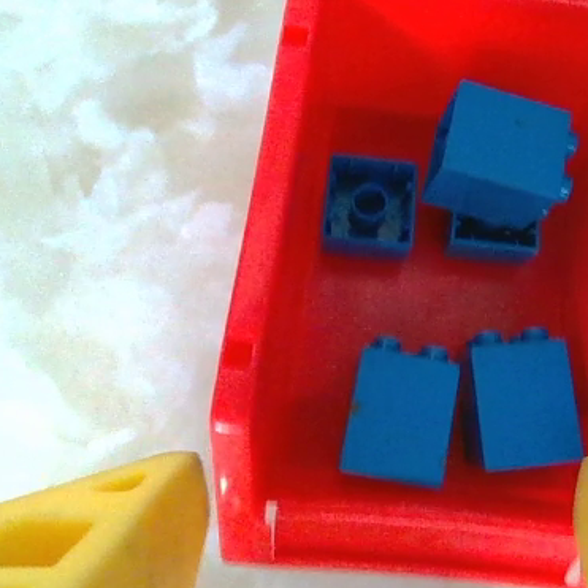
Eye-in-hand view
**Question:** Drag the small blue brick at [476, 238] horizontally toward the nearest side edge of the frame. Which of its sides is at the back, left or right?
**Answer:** left

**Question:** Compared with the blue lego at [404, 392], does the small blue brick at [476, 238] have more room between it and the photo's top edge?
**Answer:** no

